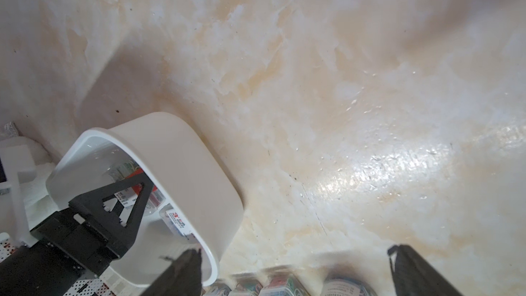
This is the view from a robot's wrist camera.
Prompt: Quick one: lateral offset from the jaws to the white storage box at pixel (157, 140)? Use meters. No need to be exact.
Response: Left: 0.12 meters

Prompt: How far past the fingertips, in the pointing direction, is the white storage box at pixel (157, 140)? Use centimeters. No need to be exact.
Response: Roughly 12 centimeters

